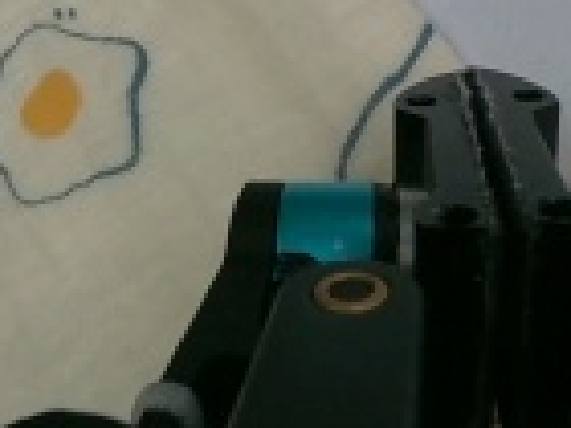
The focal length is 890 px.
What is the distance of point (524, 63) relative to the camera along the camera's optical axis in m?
0.115

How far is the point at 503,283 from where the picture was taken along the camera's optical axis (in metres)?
0.077

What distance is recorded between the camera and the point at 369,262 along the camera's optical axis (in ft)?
0.240

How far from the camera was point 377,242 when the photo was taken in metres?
0.081

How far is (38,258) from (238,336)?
2.36 inches

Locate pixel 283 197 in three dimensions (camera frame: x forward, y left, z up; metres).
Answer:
(0.085, 0.000, 0.002)

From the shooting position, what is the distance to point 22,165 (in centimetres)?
13.3

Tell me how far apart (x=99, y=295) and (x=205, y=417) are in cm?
5.4

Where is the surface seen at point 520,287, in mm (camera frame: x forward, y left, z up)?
(74, -20, -6)

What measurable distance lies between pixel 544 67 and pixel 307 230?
50 millimetres

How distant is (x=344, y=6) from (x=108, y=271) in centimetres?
4.9

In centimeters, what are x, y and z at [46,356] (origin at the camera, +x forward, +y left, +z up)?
(12.2, 3.1, -1.8)

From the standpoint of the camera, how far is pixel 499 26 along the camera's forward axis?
11.8 centimetres

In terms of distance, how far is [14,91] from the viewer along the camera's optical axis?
138 millimetres

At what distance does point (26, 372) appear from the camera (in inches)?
4.83

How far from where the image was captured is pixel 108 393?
0.335 ft
